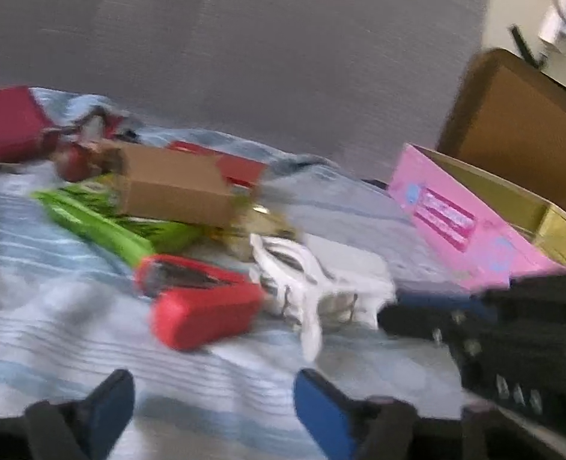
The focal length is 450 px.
Pixel column 271, row 229 — depth (meters)? Tell me briefly.
=> Roughly 0.281 m.
Tell me which of pixel column 298, row 43 and pixel column 286, row 349 sits nearer to the lens. Tell me briefly.
=> The closer one is pixel column 286, row 349.
Compute the norm of the vector from pixel column 271, row 229 to pixel column 259, row 164. Report lengths in meters. Tell me briefly.
=> I'd say 0.127 m.
What's the straight distance from pixel column 352, row 136 over to pixel column 533, row 144 (meters)? Tell me briefly.
=> My estimate is 0.309 m.
From where this photo was taken, how far away is pixel column 259, row 164 (meters)? Tell me briefly.
=> It's about 0.394 m away.
Give the depth of pixel column 352, row 136 relative to the camera. Report lengths in meters. Tell me briefly.
=> Roughly 0.587 m from the viewpoint.
How far is pixel column 533, row 144 from where the picture was taken (meters)? Tell me briefly.
=> Estimated at 0.622 m.
Calculate the distance from pixel column 286, row 349 to pixel column 39, row 238. Report lengths in meters. Tell me briefly.
=> Roughly 0.150 m.
